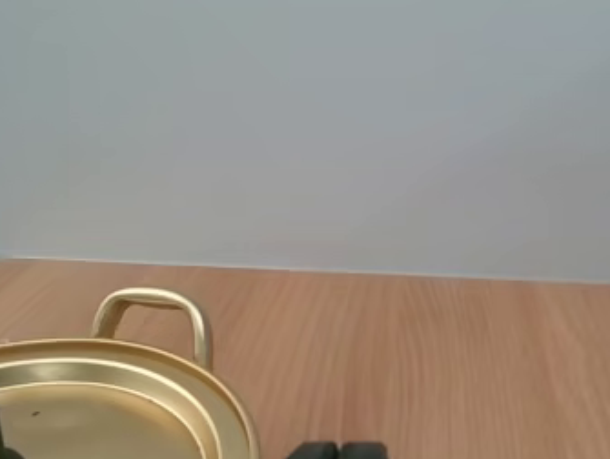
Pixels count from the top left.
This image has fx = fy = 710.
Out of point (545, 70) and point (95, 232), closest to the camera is point (545, 70).
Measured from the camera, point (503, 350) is 16 inches away.
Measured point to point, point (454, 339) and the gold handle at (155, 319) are 7 inches apart.
